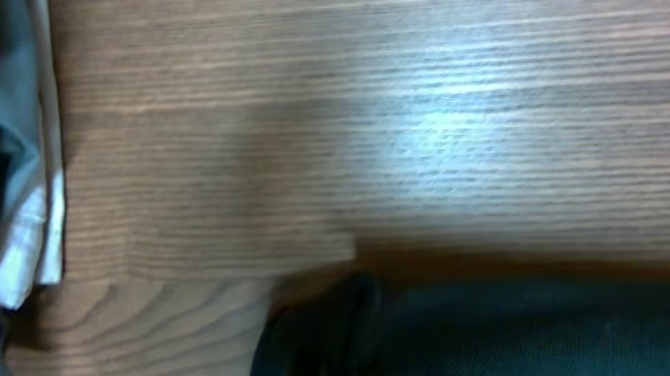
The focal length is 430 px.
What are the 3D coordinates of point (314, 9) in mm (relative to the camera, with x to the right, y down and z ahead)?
(-10, -86, 210)

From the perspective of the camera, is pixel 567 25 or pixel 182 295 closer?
pixel 567 25

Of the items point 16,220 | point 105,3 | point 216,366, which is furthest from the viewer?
point 216,366

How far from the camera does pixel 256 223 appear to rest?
22.3cm

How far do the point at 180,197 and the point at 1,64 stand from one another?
3.59 inches

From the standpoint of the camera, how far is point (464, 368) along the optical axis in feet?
0.652

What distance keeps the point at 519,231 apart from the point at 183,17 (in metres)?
0.199

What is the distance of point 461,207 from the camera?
0.218 m

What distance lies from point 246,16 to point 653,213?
0.742 ft

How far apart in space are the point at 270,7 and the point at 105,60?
87 millimetres

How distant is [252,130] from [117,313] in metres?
0.125

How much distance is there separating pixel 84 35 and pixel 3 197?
0.291 ft

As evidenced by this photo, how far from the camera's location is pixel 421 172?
217mm

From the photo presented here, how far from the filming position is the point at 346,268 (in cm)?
22.4

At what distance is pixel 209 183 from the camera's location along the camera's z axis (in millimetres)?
222

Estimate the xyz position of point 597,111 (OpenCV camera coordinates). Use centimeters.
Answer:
(12.9, -3.7, 20.9)

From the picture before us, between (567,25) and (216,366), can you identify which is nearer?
(567,25)

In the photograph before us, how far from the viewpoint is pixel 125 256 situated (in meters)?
0.228

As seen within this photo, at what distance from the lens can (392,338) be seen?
210mm

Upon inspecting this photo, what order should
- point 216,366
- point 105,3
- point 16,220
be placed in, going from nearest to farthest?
point 16,220 → point 105,3 → point 216,366

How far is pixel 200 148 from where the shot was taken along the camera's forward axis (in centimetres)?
22.0

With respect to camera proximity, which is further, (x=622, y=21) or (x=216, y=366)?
(x=216, y=366)

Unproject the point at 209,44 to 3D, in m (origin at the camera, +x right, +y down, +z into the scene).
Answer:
(-0.061, -0.070, 0.214)
